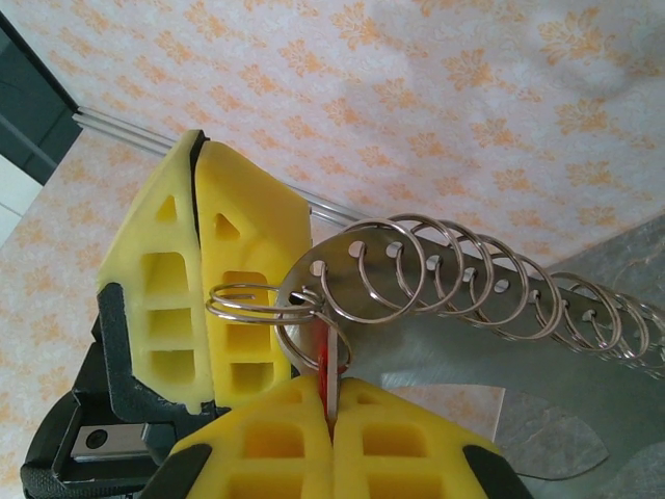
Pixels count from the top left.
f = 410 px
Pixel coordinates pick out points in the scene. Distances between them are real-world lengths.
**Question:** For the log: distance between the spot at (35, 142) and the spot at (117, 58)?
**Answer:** about 2.403 meters

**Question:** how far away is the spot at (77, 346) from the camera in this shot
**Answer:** about 0.706 meters

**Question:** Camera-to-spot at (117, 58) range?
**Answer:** about 0.623 meters

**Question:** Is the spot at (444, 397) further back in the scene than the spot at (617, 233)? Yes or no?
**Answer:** yes

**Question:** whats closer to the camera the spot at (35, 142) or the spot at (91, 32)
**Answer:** the spot at (91, 32)

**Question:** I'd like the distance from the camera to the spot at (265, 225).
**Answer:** about 0.094 meters

